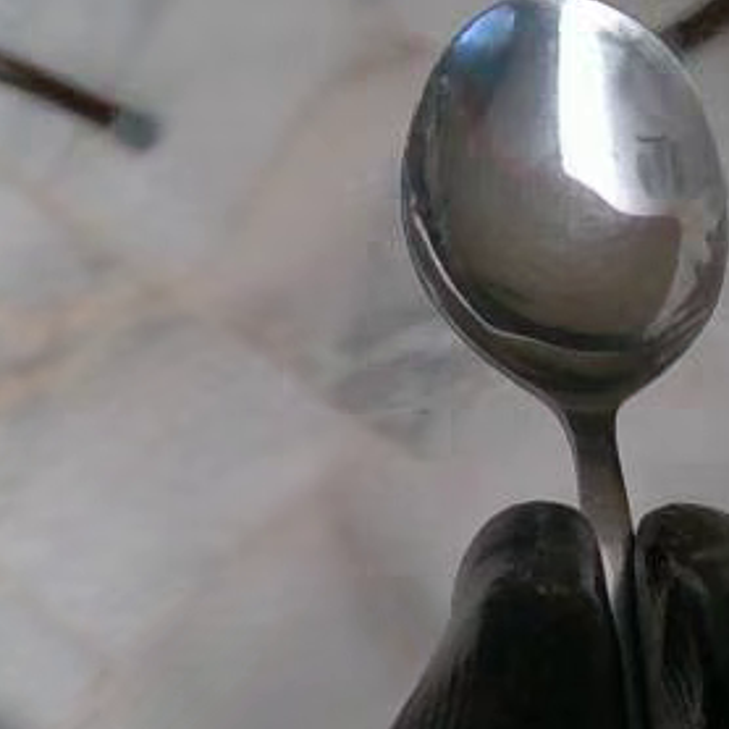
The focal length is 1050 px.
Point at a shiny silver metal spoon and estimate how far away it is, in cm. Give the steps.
Position in the image: (565, 182)
Endpoints: (490, 361), (728, 227)
Apparent span = √((728 − 490)² + (361 − 227)²) = 273 px
True span ≈ 3.1 cm
Depth = focal length × true span / apparent span = 1050 × 3.1 / 273 = 11.9 cm
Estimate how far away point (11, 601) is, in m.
0.732
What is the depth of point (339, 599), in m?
0.700
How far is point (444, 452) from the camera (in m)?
0.712
